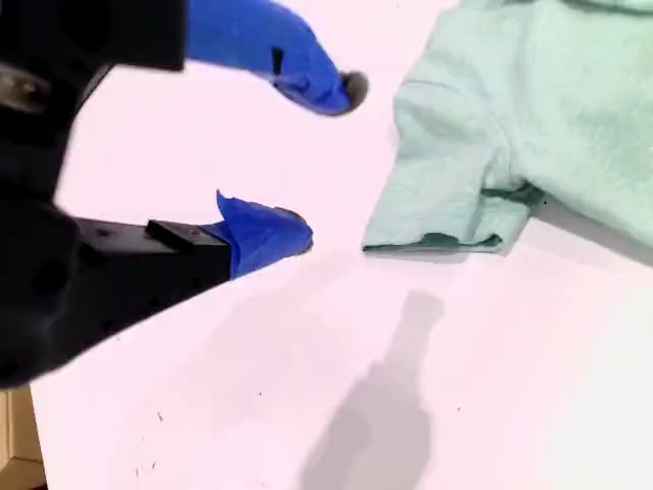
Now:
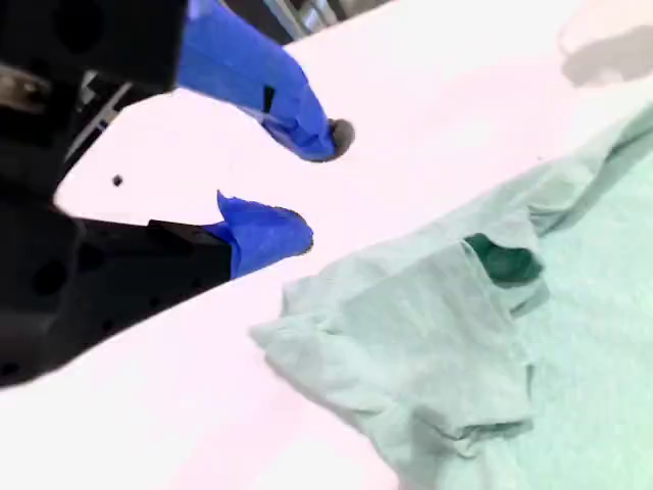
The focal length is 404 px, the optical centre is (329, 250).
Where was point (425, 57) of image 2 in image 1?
out of view
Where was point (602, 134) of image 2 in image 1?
out of view
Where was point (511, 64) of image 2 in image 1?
out of view
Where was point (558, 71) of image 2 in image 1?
out of view
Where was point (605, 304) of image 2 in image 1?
out of view
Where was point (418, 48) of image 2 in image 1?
out of view
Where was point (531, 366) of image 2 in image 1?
out of view
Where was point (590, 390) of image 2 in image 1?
out of view
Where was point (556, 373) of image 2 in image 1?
out of view
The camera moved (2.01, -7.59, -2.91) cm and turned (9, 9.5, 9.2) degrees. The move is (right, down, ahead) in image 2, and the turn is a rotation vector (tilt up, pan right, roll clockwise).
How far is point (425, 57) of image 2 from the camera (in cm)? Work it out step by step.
Same point in image 1: out of view, so can't triangulate
Estimated depth ≈ 31.8 cm
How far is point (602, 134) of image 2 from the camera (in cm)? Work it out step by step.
Same point in image 1: out of view, so can't triangulate
Estimated depth ≈ 19.2 cm
